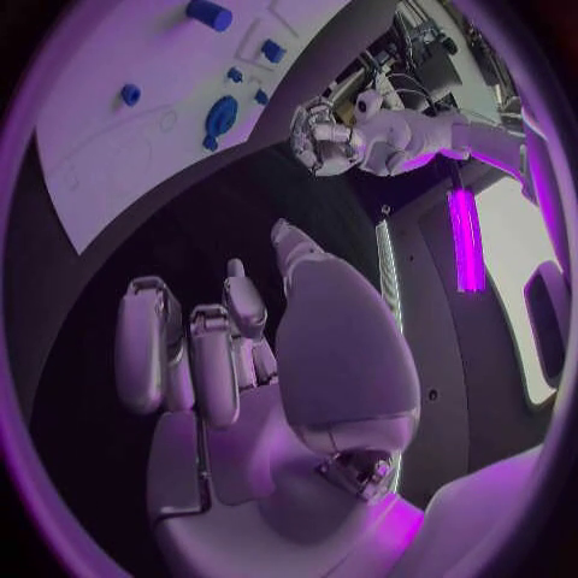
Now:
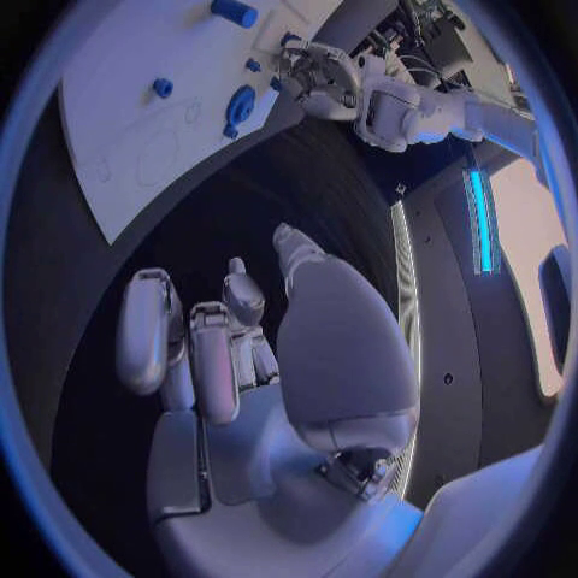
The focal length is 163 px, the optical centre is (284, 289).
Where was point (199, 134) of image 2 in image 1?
[175, 143]
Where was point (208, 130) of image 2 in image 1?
[186, 140]
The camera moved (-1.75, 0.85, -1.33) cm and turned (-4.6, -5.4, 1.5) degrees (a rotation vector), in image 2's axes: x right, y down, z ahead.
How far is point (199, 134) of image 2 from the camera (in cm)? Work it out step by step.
Match in image 1: (175, 143)
Lens distortion: too large to triangulate
Estimated depth ~ 17.8 cm
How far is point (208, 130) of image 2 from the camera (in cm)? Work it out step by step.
Match in image 1: (186, 140)
Lens distortion: too large to triangulate
Estimated depth ~ 19.0 cm
